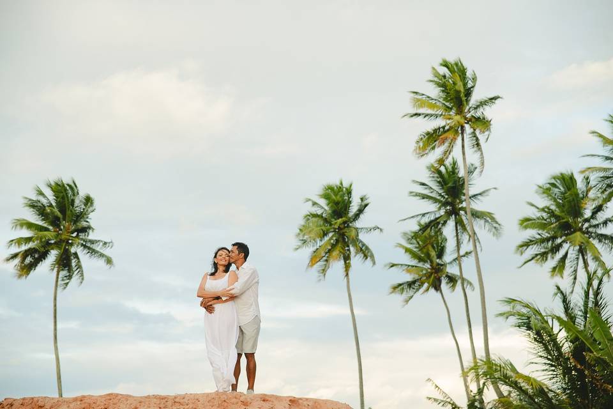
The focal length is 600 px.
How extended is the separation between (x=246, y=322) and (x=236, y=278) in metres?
0.70

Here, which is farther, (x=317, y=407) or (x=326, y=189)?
(x=326, y=189)

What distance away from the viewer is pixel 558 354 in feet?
38.2

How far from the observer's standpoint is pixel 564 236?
31141 mm

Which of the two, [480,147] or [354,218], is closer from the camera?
[480,147]

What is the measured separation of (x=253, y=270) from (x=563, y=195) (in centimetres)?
2610

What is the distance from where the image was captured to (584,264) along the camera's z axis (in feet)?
100

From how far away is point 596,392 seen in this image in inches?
443

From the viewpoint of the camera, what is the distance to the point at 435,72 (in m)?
26.9

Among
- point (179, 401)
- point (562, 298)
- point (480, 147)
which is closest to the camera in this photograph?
point (179, 401)

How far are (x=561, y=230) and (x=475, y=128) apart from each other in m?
9.07

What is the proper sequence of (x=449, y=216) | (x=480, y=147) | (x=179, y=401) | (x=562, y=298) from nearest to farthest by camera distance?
(x=179, y=401) < (x=562, y=298) < (x=480, y=147) < (x=449, y=216)

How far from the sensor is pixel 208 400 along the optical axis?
8078 mm

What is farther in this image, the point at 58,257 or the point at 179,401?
the point at 58,257

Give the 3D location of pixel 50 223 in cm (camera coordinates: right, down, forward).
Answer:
(-1281, 94, 3003)

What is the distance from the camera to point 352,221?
30.9m

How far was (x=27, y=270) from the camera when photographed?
29922 millimetres

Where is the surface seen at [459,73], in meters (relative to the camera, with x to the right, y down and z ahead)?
(6.81, -5.84, 26.70)

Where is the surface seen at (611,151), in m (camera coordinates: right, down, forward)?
(14.14, -2.47, 27.81)

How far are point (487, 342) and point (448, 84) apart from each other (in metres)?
11.2

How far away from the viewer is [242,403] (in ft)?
26.1

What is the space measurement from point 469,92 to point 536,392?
17.5 meters

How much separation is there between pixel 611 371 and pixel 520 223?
2194cm
